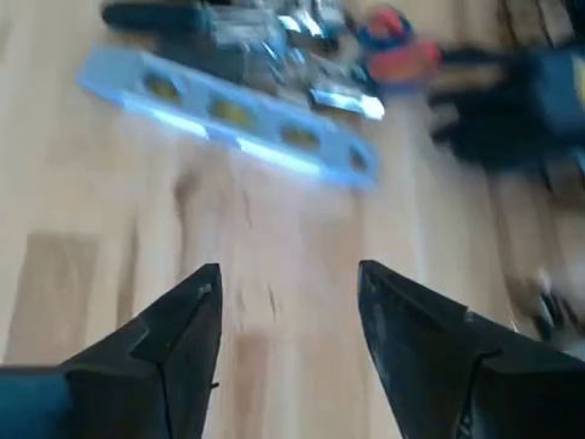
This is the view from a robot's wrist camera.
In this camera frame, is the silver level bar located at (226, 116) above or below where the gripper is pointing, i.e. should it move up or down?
up
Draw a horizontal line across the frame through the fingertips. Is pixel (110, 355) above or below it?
below
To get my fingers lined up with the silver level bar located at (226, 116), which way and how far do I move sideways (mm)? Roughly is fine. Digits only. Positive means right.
-28
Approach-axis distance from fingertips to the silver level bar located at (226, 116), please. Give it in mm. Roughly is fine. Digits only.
199
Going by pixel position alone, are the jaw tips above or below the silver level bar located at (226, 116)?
below
